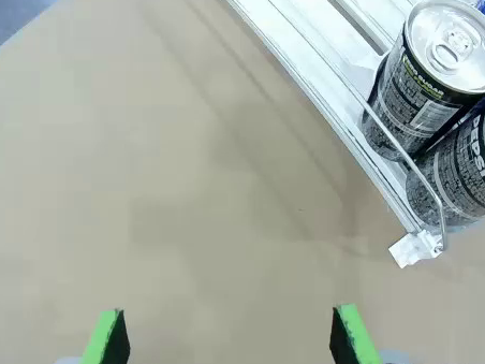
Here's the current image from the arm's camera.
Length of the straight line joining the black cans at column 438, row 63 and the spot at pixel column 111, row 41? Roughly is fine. Somewhere around 266 millimetres.
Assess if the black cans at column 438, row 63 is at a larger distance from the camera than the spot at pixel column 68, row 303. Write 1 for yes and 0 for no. 0
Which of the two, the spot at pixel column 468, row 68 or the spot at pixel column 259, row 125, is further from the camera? The spot at pixel column 259, row 125 is the more distant one.
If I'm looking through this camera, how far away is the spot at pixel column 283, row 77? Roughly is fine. It's about 286 millimetres away.
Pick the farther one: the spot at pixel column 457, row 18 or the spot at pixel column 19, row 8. The spot at pixel column 19, row 8 is the farther one.
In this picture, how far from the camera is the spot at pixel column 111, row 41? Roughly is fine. 309 millimetres from the camera.
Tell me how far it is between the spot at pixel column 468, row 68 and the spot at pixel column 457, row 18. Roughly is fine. It's about 26 millimetres.
